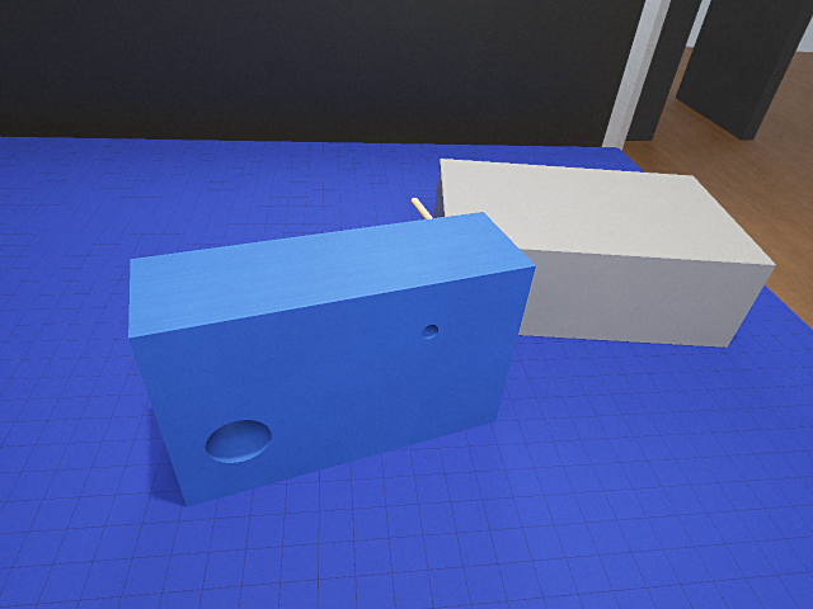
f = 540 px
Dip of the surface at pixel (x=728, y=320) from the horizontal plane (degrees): 90
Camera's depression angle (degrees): 38
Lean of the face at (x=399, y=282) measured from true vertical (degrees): 90
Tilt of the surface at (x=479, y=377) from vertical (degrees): 0
